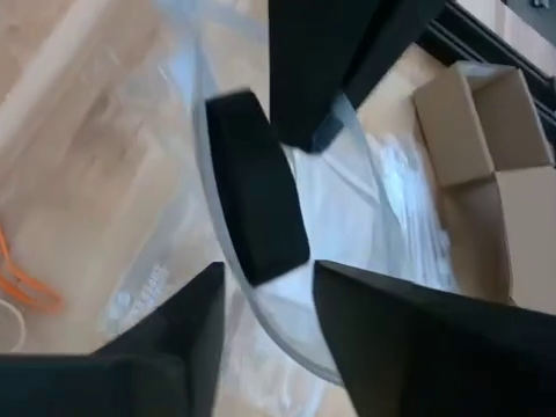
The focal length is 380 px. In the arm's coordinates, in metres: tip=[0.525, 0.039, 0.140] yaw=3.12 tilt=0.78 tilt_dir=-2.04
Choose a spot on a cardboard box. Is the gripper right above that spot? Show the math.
Cardboard box: pixel (516, 204)
Where the gripper would land: (270, 274)
Error right in the picture ≈ 0.296 m
Error up in the picture ≈ 0.094 m
Picture right, in the arm's axes = (cos(yaw), sin(yaw)) = (cos(3.12), sin(3.12)) = (-1.000, 0.022)
Picture up, in the arm's axes = (-sin(yaw), cos(yaw)) = (-0.022, -1.000)
Move = error right × picture right + error up × picture up = 0.296 × (-1.000, 0.022) + 0.094 × (-0.022, -1.000) = (-0.298, -0.087) m
Target = tip + move = (0.525, 0.039) + (-0.298, -0.087) = (0.227, -0.048) m
Distance to move = √((-0.298)² + (-0.087)²) = 0.310 m
Lined up (within 0.02 m)? 0.310 ≥ 0.02, so no
